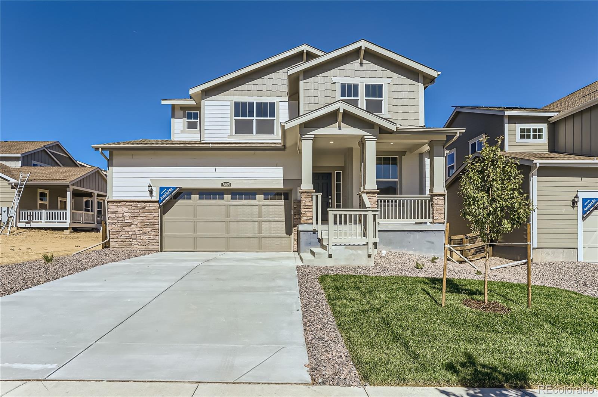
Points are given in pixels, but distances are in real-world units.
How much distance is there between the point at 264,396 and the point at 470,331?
3.07 m

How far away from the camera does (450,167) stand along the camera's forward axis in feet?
59.2

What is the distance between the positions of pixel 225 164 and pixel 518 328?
34.3ft

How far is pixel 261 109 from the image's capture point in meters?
14.1

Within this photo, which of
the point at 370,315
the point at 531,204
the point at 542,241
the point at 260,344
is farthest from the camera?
the point at 542,241

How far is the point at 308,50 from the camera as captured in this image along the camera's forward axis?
1430cm

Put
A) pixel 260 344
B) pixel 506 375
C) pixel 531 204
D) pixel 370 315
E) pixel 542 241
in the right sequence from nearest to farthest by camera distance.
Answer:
pixel 506 375, pixel 260 344, pixel 370 315, pixel 531 204, pixel 542 241

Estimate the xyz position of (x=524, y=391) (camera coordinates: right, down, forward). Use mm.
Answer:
(2149, 1844, 3262)

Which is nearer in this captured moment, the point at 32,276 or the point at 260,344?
the point at 260,344

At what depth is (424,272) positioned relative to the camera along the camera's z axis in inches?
336

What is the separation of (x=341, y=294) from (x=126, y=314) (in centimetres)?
364

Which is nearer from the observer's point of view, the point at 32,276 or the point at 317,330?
the point at 317,330

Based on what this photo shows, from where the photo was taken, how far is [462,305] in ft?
19.2

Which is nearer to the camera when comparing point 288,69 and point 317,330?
point 317,330

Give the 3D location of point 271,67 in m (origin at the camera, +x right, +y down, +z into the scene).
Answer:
(-1.13, -5.49, 14.28)

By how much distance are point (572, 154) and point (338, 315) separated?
509 inches

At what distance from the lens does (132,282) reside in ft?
24.0

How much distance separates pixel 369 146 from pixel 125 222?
9.25 metres

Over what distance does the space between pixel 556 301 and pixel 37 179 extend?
2594 cm

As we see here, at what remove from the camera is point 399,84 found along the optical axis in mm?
12906

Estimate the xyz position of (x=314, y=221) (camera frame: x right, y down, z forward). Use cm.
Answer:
(46, 69, 1030)

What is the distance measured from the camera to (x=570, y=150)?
13289 millimetres

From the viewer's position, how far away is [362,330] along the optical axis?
15.3ft
